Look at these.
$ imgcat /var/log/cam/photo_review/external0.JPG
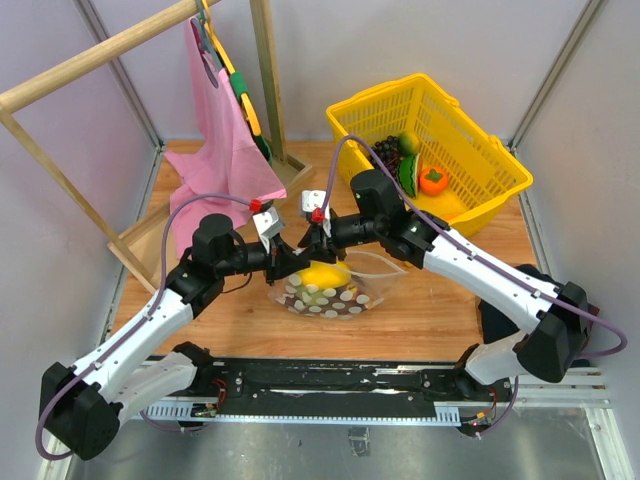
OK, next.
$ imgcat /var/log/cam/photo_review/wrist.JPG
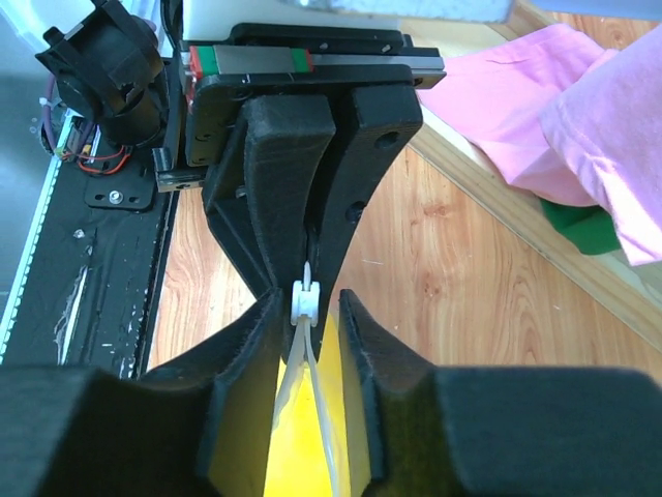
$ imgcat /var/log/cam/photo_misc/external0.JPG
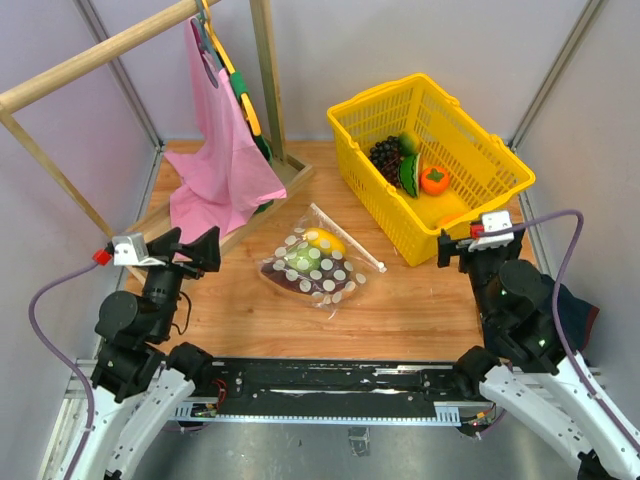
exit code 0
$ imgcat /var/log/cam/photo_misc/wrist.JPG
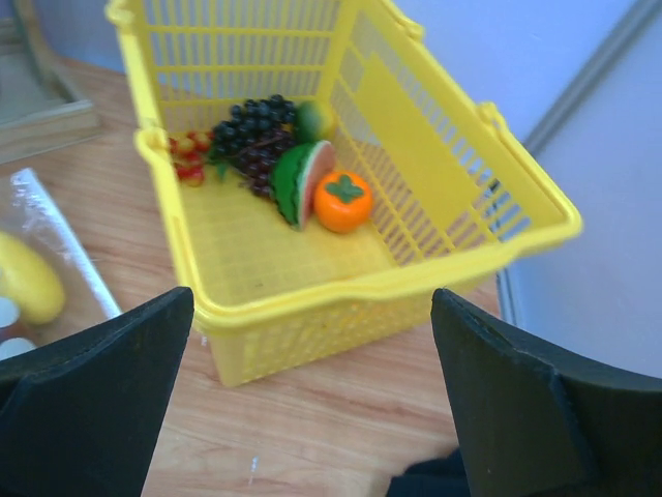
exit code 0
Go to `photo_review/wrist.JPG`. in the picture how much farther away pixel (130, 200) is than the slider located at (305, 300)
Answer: Around 27.6cm deeper.
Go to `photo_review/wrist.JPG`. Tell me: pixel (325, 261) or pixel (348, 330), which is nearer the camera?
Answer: Pixel (348, 330).
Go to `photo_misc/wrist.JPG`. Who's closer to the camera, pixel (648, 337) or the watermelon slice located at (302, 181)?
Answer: Pixel (648, 337), I think.
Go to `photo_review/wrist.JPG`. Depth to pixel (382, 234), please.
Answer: 43.5cm or so.
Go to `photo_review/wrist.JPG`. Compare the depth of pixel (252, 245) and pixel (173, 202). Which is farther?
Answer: It's pixel (173, 202).
